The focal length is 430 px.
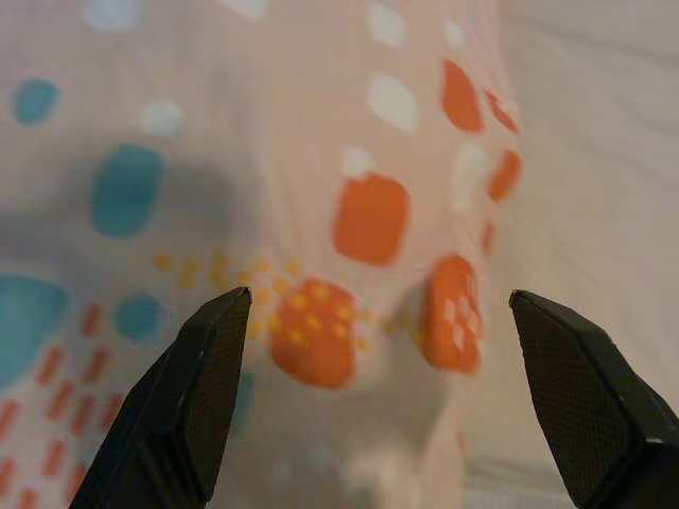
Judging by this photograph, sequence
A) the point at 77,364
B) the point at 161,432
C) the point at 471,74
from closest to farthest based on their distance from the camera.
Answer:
the point at 161,432 < the point at 77,364 < the point at 471,74

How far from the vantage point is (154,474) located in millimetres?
65

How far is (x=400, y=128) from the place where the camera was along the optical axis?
0.128 metres

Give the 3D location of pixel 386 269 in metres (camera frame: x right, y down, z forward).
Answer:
(0.014, 0.006, 0.127)

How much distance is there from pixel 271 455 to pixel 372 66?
0.367 feet

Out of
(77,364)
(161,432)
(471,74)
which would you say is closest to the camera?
(161,432)

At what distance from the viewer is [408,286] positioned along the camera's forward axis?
0.130 meters

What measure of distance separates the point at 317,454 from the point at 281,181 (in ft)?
0.246

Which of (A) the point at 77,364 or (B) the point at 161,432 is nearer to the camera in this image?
(B) the point at 161,432

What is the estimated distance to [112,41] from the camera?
0.383ft

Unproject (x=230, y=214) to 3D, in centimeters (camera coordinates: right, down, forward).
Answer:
(-2.9, -0.9, 11.4)

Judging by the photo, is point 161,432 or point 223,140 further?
point 223,140

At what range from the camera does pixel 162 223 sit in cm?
11.1

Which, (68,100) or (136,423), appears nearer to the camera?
(136,423)

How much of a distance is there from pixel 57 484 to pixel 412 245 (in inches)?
4.22

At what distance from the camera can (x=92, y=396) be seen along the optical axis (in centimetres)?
10.4

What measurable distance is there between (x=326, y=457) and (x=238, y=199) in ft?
0.244

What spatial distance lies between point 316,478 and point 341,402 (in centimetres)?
2.1

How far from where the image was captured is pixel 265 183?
0.374 feet

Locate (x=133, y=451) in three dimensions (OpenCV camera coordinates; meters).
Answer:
(-0.030, 0.029, 0.062)

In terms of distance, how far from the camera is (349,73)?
123 millimetres

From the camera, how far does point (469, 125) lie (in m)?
0.145
